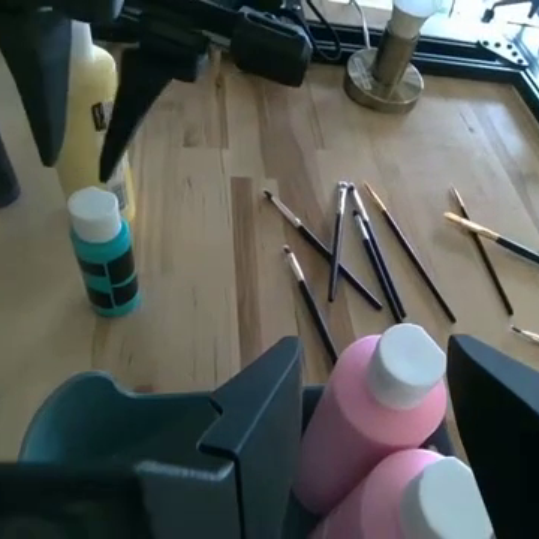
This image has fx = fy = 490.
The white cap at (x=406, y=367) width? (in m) That'd be about 0.031 m.
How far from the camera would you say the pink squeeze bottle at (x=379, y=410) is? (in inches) I'd estimate 7.4 in.
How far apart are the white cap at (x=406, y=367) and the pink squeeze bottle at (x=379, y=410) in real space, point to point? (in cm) Somewhere around 2.4 cm.
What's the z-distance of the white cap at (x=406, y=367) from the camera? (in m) 0.177 m from the camera.
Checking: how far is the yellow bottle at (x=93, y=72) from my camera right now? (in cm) The depth is 29.2 cm.
